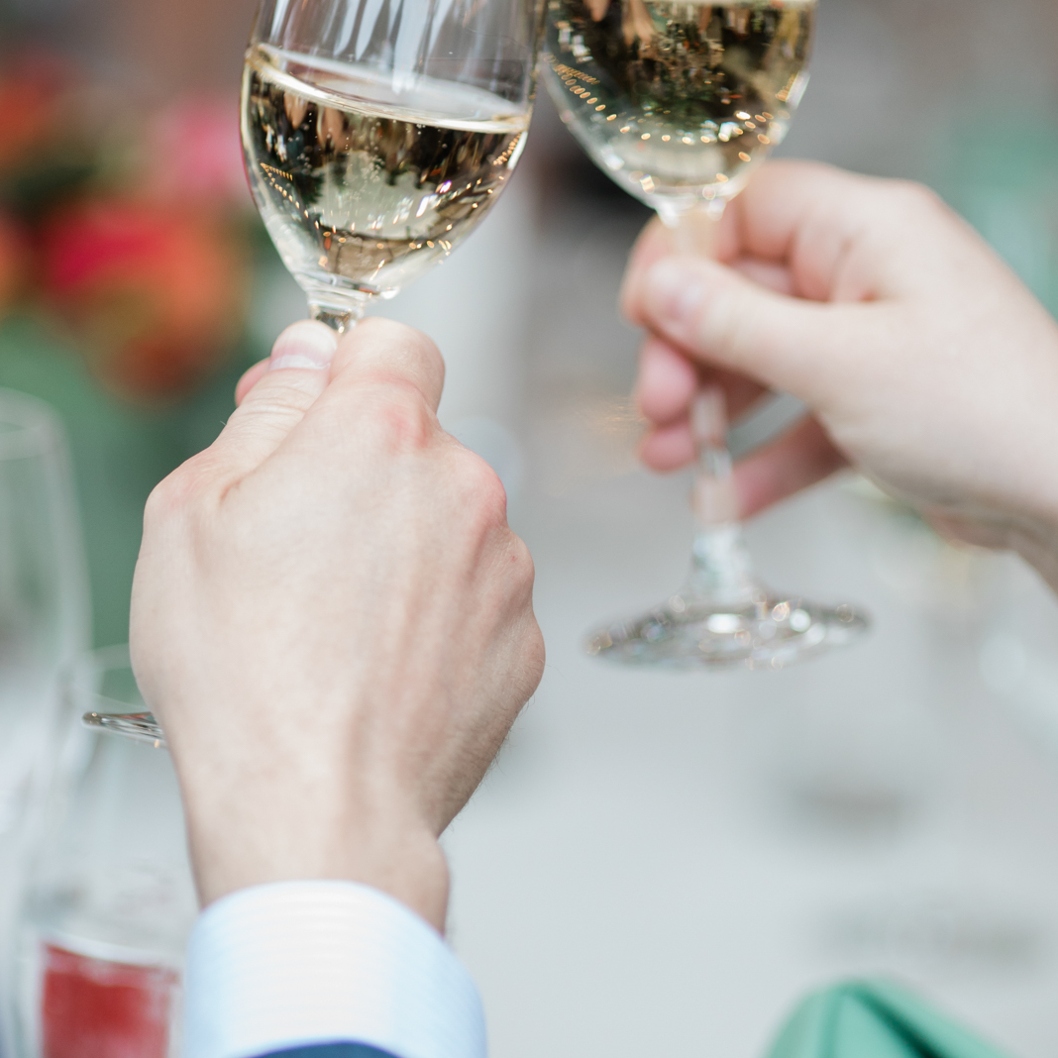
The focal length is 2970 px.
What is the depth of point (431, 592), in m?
0.618
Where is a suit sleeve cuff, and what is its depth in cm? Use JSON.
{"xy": [328, 985], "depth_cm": 58.7}
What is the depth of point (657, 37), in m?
0.764
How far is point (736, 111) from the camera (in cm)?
78.3
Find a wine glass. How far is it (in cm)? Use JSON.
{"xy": [399, 46], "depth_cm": 67.5}
